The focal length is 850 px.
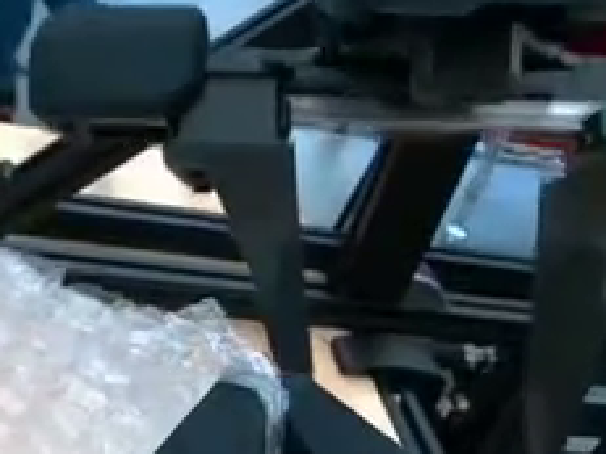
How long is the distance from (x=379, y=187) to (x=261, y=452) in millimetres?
387

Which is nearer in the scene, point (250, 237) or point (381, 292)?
point (250, 237)

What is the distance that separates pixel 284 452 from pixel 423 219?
1.263ft

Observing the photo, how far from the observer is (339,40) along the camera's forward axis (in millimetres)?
211

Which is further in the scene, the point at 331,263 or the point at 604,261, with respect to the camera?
the point at 331,263

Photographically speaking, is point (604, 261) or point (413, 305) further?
point (413, 305)

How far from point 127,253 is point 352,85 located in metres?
0.295

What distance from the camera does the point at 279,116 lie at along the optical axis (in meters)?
0.213

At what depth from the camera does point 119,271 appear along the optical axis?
0.457m

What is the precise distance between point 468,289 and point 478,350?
0.148 feet

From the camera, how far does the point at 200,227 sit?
0.508m

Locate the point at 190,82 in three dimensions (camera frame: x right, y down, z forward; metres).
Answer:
(-0.027, -0.034, 0.203)

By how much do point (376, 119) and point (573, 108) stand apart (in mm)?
46

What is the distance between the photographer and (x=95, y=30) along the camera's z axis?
0.661ft

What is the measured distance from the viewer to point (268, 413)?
0.092 meters

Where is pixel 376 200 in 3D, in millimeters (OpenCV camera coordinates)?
(38, -14, 465)

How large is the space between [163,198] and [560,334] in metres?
0.367

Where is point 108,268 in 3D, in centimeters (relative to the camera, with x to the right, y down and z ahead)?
(-10.7, 2.3, 45.7)

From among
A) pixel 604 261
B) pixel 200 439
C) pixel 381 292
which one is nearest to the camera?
pixel 200 439

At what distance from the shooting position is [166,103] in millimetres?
202

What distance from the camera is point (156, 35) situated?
20.3 centimetres

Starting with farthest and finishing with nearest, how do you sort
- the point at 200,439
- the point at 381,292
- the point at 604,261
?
1. the point at 381,292
2. the point at 604,261
3. the point at 200,439

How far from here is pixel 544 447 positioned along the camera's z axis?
23.9cm
